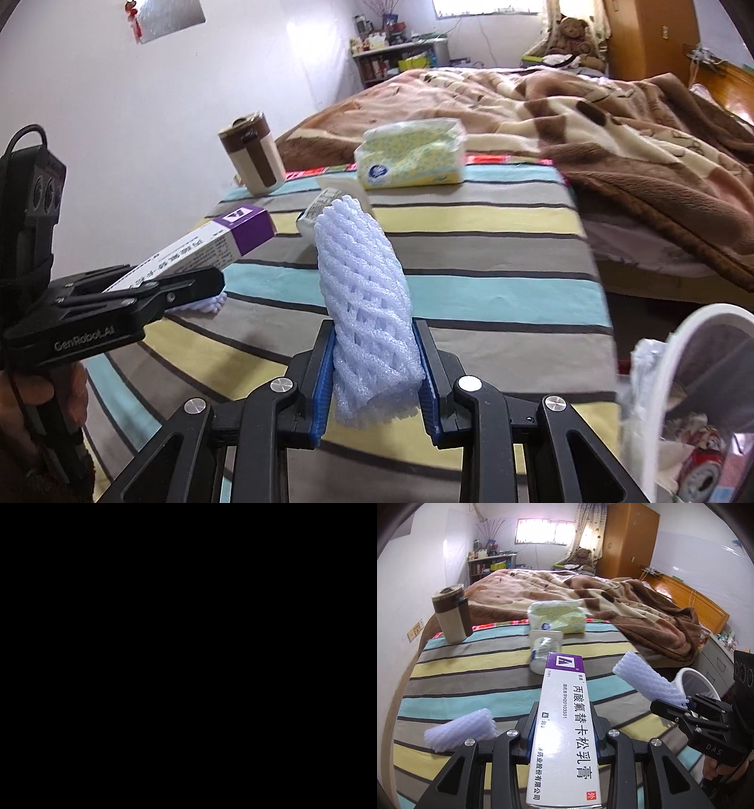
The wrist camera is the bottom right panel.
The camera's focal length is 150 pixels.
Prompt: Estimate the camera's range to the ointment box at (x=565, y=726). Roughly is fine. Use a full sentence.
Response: The distance from the camera to the ointment box at (x=565, y=726) comes out to 8 cm.

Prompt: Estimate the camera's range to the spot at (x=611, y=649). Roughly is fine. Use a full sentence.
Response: The distance from the camera to the spot at (x=611, y=649) comes out to 34 cm.

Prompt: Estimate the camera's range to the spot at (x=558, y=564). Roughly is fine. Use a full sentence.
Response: The distance from the camera to the spot at (x=558, y=564) comes out to 187 cm.

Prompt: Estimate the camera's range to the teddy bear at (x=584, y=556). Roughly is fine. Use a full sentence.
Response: The distance from the camera to the teddy bear at (x=584, y=556) comes out to 186 cm.

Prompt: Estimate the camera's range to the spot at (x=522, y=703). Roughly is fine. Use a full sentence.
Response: The distance from the camera to the spot at (x=522, y=703) comes out to 21 cm.

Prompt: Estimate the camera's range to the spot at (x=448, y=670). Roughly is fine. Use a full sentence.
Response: The distance from the camera to the spot at (x=448, y=670) comes out to 23 cm.

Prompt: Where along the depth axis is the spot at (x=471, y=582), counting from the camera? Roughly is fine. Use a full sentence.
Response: The camera sees the spot at (x=471, y=582) at a depth of 159 cm.

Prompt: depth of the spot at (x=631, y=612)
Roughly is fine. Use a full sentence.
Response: In camera coordinates, the spot at (x=631, y=612) has a depth of 68 cm.

